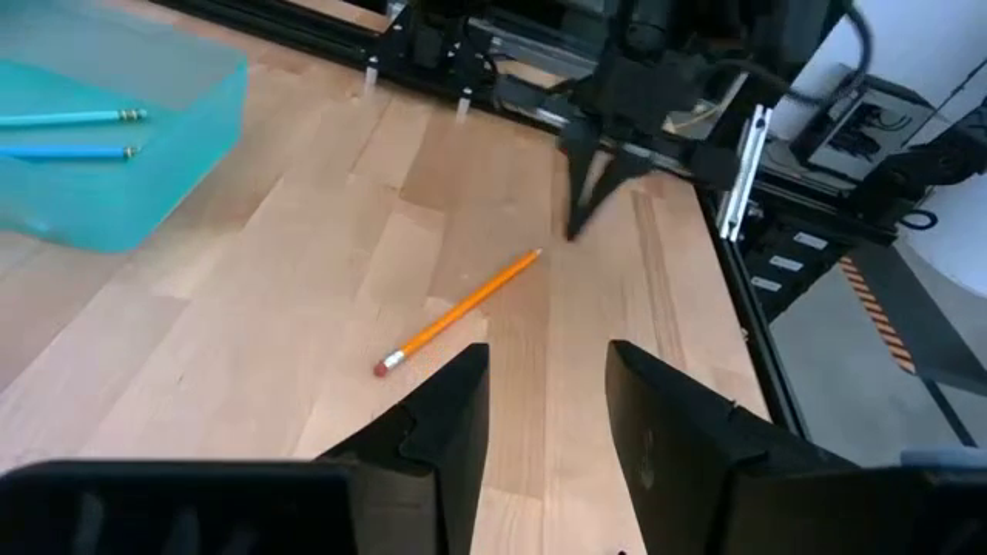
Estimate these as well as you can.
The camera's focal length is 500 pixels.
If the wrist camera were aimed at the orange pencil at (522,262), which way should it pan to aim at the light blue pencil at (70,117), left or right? Left.
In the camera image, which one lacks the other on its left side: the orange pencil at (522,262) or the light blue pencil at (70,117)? The light blue pencil.
